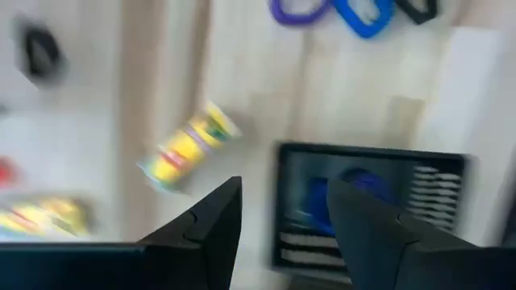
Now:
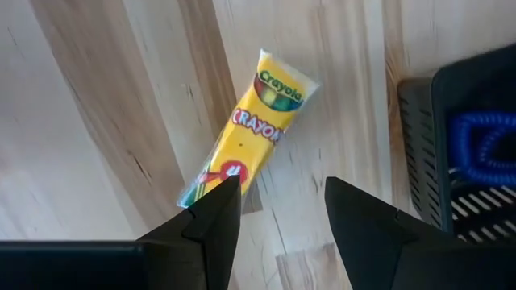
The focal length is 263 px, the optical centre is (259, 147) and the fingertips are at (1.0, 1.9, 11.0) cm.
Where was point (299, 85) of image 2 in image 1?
[228, 128]
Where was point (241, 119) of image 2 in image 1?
[191, 134]
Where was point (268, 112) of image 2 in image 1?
[207, 136]
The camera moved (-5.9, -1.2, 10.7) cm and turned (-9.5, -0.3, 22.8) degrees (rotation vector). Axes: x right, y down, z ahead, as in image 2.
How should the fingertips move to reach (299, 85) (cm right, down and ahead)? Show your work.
In image 1: (228, 128)
Lens distortion: small
With the camera's turn undone = (228, 128) rotated by (9.5, 0.3, -22.8) degrees = (215, 98)
Parallax in x = 215 − 299 = -84 px
Pixels from centre = 215 − 259 = -44 px
Depth = (focal length × move right − pixels from centre × move ahead) ÷ parallax = (263 × (-5.9) − (-44) × 10.7) ÷ (-84) = (-1551.7 − (-470.8)) ÷ (-84) = -1080.9 ÷ (-84) = 12.9 cm
Right of the camera = (x − centre x) × depth ÷ focal length = (299 − 259) × 12.9 ÷ 263 = 2.0 cm
Down from the camera = (y − centre y) × depth ÷ focal length = (85 − 147) × 12.9 ÷ 263 = -3.0 cm
Offset = (right, down, depth) − fingertips = (2.0, -3.0, 12.9) − (1.0, 1.9, 11.0) = (1.0, -4.9, 1.9) cm
Between the fingers? no
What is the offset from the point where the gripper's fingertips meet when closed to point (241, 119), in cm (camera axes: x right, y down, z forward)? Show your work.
In image 1: (191, 134)
Lens distortion: small
With the camera's turn undone = (191, 134) rotated by (9.5, 0.3, -22.8) degrees = (183, 119)
Parallax in x = 183 − 241 = -58 px
Pixels from centre = 183 − 259 = -76 px
Depth = (focal length × move right − pixels from centre × move ahead) ÷ parallax = (263 × (-5.9) − (-76) × 10.7) ÷ (-58) = (-1551.7 − (-813.2)) ÷ (-58) = -738.5 ÷ (-58) = 12.7 cm
Right of the camera = (x − centre x) × depth ÷ focal length = (241 − 259) × 12.7 ÷ 263 = -0.9 cm
Down from the camera = (y − centre y) × depth ÷ focal length = (119 − 147) × 12.7 ÷ 263 = -1.4 cm
Offset = (right, down, depth) − fingertips = (-0.9, -1.4, 12.7) − (1.0, 1.9, 11.0) = (-1.9, -3.3, 1.7) cm
Between the fingers? no
